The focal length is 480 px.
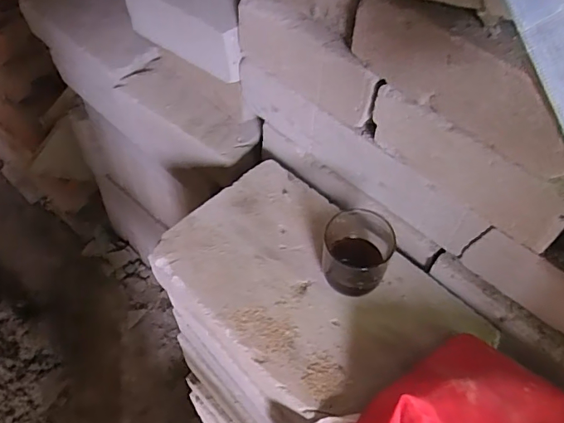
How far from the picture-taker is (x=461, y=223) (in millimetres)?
460

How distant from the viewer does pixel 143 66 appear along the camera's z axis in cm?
74.4

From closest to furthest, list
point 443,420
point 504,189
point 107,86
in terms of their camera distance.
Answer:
point 443,420
point 504,189
point 107,86

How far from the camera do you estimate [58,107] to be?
1178 millimetres

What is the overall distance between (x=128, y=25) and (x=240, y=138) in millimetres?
284

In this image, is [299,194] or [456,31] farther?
[299,194]

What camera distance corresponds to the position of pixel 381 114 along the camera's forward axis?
1.480ft

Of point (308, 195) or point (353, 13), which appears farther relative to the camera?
point (308, 195)

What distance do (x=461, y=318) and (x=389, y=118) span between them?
0.695 ft

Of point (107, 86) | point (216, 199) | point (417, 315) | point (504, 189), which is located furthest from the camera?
point (107, 86)

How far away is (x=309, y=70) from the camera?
49.5cm

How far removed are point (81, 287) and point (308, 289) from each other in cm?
117.6

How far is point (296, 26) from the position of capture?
486 mm

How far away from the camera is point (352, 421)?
1.333 feet

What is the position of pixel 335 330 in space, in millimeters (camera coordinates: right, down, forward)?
(52, 117, 466)

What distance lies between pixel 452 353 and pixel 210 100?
466 millimetres

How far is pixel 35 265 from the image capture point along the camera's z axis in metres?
1.482

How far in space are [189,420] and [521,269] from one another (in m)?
1.096

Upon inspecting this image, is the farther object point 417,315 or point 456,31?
point 417,315

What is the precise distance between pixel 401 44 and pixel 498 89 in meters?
0.091

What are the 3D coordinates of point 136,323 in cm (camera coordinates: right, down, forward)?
(-43.7, 33.5, 142.7)

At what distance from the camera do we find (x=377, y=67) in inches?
16.96

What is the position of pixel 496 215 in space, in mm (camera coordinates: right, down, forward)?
(190, 3, 422)
